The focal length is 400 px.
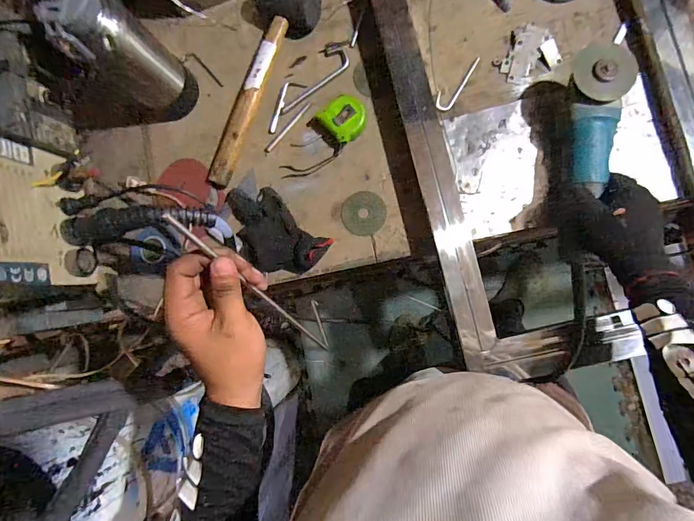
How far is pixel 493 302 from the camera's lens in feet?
4.173

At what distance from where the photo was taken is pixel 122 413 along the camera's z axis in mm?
571

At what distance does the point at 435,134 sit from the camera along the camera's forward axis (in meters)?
0.580

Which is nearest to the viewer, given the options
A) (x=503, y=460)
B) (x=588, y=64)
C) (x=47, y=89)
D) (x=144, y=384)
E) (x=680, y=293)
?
(x=503, y=460)

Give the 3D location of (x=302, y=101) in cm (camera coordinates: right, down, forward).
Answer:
(-7.0, -25.2, 63.3)

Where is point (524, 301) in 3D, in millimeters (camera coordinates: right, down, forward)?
(560, 129, 1258)

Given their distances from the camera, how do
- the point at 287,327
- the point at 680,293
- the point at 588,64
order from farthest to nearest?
1. the point at 287,327
2. the point at 588,64
3. the point at 680,293

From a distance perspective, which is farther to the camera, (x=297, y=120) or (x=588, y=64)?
(x=297, y=120)

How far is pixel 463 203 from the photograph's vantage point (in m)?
0.600

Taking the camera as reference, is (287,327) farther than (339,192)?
Yes

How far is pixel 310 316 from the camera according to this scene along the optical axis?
1.376m

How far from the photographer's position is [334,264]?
2.057 feet

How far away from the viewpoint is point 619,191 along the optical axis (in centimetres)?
49.2

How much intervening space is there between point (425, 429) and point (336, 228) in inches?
14.83

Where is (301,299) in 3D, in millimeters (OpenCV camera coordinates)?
(-154, 132, 1349)

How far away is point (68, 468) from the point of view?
478mm

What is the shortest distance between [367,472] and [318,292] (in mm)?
1105

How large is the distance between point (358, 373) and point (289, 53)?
1037 mm

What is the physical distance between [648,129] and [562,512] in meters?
0.574

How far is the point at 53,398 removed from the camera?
52.5 cm

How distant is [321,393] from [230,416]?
3.495ft

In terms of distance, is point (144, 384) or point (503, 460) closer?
point (503, 460)

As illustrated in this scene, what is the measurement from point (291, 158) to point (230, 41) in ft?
0.720
